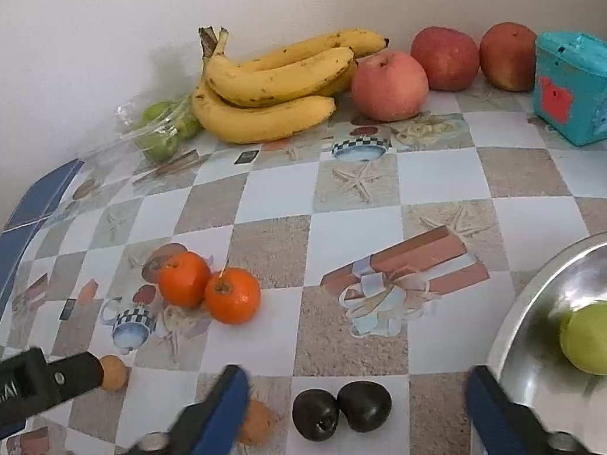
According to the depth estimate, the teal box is 21.2 centimetres from the camera.
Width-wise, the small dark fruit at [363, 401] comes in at 2.4 centimetres.
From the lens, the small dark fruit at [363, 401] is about 16.5 centimetres away.
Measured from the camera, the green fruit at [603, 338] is 14.2 centimetres away.
